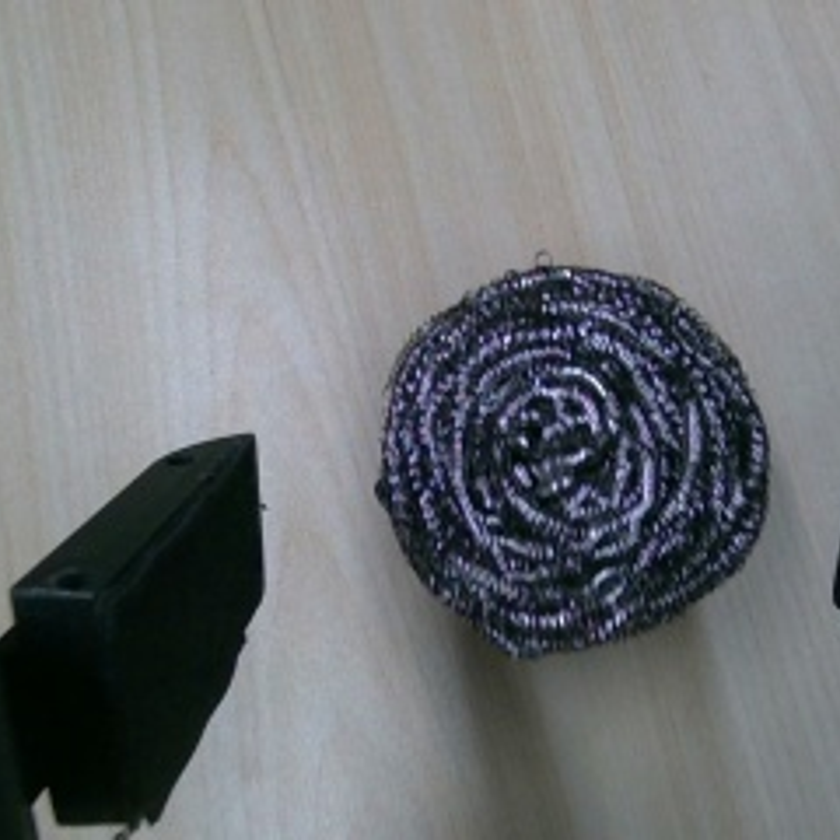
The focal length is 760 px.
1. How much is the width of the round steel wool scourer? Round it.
Approx. 5 centimeters
